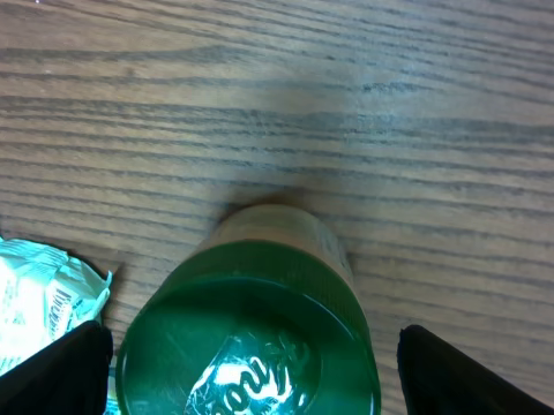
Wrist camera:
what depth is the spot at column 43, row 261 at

16.8 cm

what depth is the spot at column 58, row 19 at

15.8 cm

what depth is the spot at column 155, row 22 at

15.6 cm

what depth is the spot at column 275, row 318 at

8.3 cm

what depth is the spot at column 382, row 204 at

16.3 cm

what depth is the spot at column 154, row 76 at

16.0 cm

